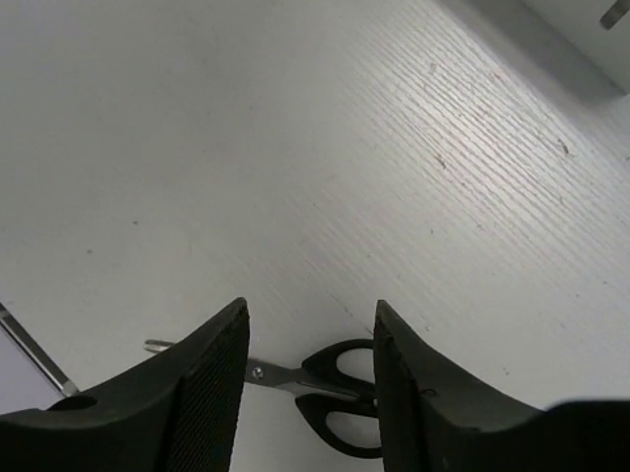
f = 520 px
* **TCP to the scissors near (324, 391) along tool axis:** 1.6 inches
